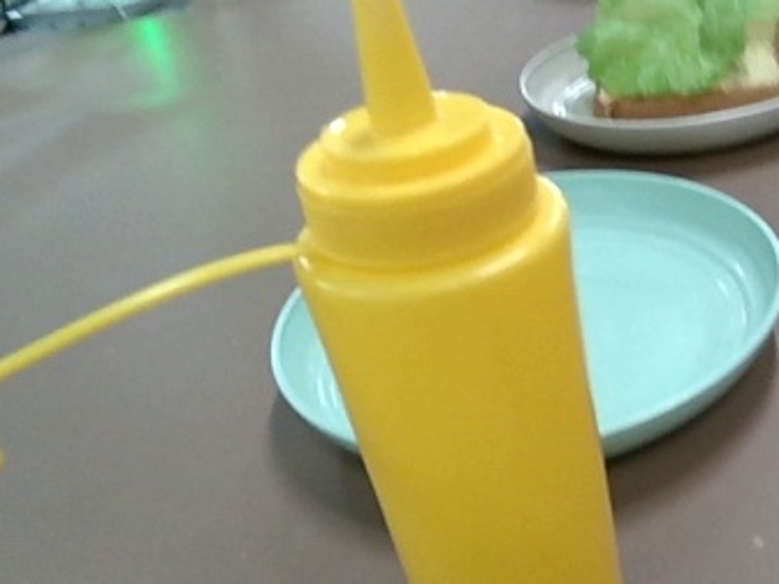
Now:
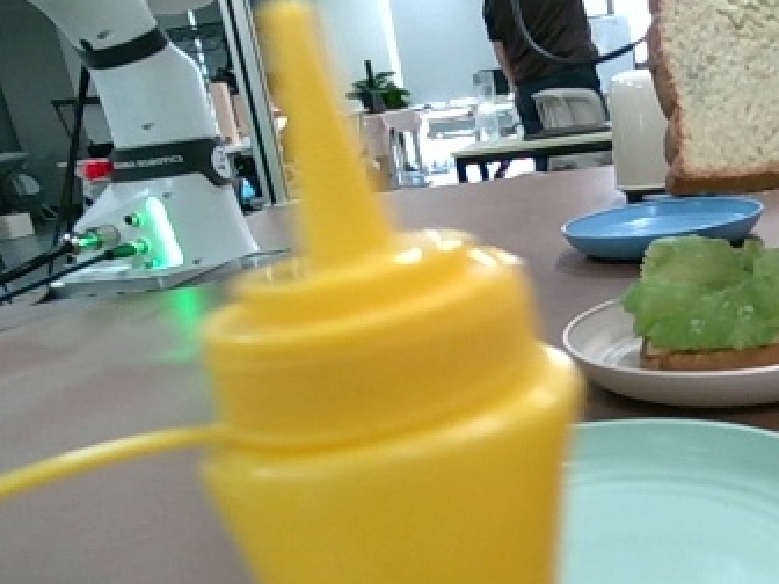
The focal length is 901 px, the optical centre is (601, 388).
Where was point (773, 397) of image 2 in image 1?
[712, 144]
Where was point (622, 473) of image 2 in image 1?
hidden
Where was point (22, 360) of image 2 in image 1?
[1, 106]
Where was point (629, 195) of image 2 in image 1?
out of view
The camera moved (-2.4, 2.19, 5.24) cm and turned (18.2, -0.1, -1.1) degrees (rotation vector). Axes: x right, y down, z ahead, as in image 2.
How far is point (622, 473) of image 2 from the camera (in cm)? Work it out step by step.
Same point in image 1: hidden, so can't triangulate
Depth by eye ≈ 36.4 cm
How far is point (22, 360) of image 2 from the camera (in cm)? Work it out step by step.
Same point in image 1: (1, 106)
Lens distortion: too large to triangulate
Depth by eye ≈ 71.9 cm
